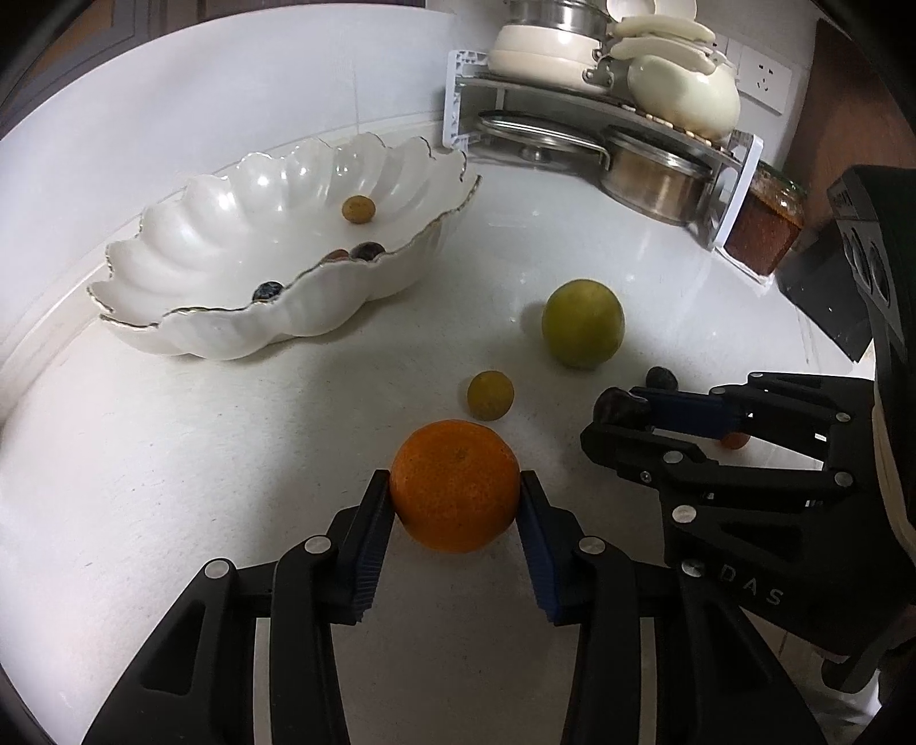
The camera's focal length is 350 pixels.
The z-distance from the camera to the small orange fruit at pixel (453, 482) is 0.100m.
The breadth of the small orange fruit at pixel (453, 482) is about 0.041m.
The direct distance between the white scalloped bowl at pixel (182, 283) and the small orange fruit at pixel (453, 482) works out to 0.270m.
